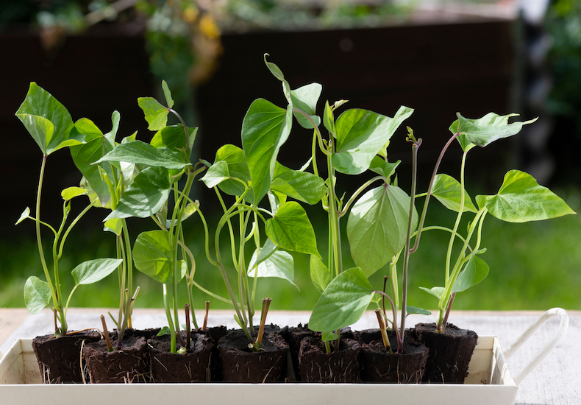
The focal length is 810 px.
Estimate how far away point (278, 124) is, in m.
0.59
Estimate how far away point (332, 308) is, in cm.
62.6
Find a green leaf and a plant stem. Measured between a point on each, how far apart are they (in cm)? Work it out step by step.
Green leaf: at (264, 142), depth ~ 58.3 cm
Plant stem: at (407, 244), depth ~ 63.9 cm
Difference across the image ~ 13.5 cm
Depth difference = 63.9 - 58.3 = 5.6 cm
Total distance = sqrt(difference across the image**2 + depth difference**2) = sqrt(13.5**2 + 5.6**2) = 14.6 cm
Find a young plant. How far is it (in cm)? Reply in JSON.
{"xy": [366, 212], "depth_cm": 64.4}
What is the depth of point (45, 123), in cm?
64.3
